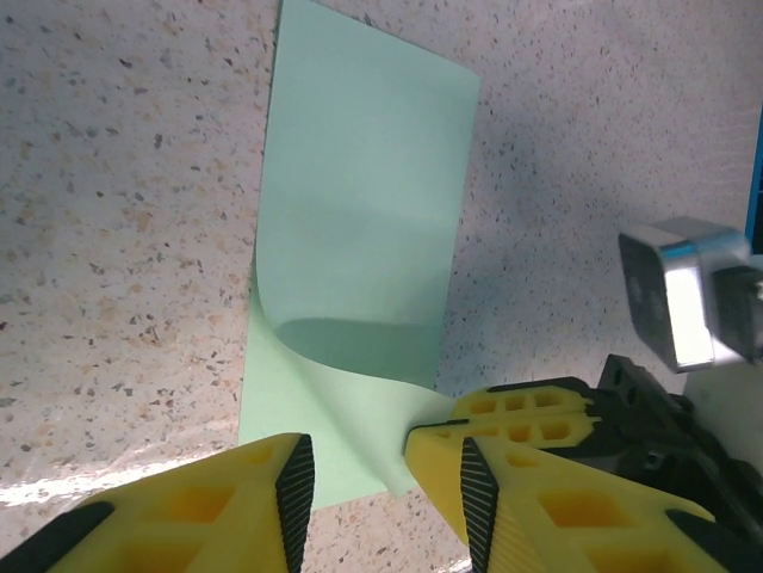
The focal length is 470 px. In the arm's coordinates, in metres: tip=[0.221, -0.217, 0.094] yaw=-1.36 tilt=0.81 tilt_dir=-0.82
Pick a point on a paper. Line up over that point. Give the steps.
Paper: at (358, 203)
Going straight down, the gripper lands at: (221, 368)
Error right in the picture ≈ 0.057 m
Error up in the picture ≈ 0.058 m
Picture right, in the arm's axes = (cos(yaw), sin(yaw)) = (cos(-1.36), sin(-1.36)) = (0.209, -0.978)
Picture up, in the arm's axes = (-sin(yaw), cos(yaw)) = (0.978, 0.209)
Move = error right · picture right + error up · picture up = 0.057 · (0.209, -0.978) + 0.058 · (0.978, 0.209) = (0.069, -0.044) m
Goal = tip + move = (0.221, -0.217) + (0.069, -0.044) = (0.290, -0.261) m
Length of the move = √(0.069² + (-0.044)²) = 0.082 m
Lined up before the move (within 0.02 m)? 0.082 ≥ 0.02, so no
